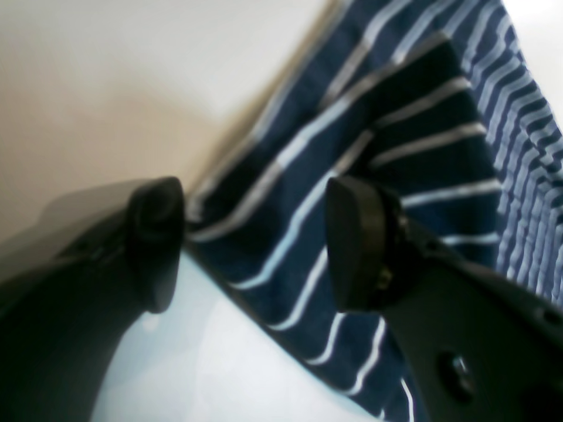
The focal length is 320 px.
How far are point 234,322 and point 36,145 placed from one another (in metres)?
0.09

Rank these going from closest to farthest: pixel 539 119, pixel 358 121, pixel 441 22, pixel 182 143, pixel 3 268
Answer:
pixel 3 268, pixel 182 143, pixel 358 121, pixel 441 22, pixel 539 119

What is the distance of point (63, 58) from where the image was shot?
9.1 cm

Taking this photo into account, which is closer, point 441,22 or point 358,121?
point 358,121

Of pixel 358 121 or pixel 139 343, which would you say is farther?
pixel 358 121

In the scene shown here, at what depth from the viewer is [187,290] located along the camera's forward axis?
4.31 inches

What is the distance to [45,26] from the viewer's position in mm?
89

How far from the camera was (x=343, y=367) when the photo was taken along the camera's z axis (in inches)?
5.73

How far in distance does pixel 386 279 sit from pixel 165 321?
0.234 feet

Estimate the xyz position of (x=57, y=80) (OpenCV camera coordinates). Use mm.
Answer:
(-66, -39, 90)

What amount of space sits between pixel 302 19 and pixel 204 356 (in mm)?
155

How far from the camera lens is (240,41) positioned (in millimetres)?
131

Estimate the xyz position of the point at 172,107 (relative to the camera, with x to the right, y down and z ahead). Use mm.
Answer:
(-39, -37, 111)

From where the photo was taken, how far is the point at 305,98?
5.77 inches

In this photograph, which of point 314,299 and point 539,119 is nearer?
point 314,299

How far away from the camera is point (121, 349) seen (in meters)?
0.09

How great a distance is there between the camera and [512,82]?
0.30m

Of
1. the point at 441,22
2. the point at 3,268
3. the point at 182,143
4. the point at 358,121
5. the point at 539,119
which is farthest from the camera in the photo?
the point at 539,119

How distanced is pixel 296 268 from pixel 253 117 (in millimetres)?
65

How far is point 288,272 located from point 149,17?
4.20 inches

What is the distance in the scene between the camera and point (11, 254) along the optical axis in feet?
0.26

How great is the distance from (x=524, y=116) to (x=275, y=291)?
1.079ft

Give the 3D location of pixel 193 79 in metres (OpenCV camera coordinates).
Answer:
(-0.033, -0.049, 0.117)
